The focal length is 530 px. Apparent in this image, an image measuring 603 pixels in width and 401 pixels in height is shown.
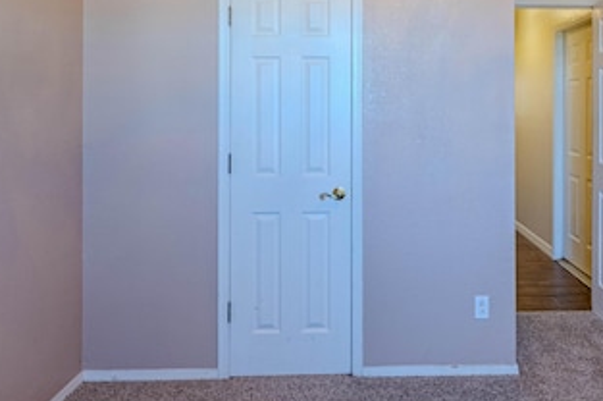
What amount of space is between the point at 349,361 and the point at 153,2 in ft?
6.70

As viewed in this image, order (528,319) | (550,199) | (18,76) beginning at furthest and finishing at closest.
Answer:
(550,199)
(528,319)
(18,76)

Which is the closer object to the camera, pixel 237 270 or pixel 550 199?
pixel 237 270

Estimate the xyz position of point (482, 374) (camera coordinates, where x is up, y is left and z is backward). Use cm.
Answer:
(-87, -93, -268)

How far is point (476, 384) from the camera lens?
2598 millimetres

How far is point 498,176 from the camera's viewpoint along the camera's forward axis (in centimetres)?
255

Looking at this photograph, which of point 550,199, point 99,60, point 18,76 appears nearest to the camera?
point 18,76

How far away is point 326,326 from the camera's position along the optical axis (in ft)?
9.11

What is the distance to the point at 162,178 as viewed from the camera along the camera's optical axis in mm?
2740

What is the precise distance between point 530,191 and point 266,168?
359cm

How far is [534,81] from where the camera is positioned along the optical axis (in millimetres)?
4928

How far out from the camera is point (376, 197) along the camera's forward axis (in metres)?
2.65

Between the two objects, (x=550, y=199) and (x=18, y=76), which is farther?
(x=550, y=199)

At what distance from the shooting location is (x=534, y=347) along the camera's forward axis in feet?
9.55

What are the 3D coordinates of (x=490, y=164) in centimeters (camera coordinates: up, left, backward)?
(18, -96, -255)

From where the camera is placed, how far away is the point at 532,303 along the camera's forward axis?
3.60m

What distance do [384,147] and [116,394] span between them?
5.69 ft

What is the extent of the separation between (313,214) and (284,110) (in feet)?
1.79

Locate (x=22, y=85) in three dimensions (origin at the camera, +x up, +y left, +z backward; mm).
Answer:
(480, 1111, -2270)

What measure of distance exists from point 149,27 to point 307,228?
1.27m

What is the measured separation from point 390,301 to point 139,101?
63.0 inches

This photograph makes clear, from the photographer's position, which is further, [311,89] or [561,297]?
[561,297]

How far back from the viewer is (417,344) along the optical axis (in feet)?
8.92
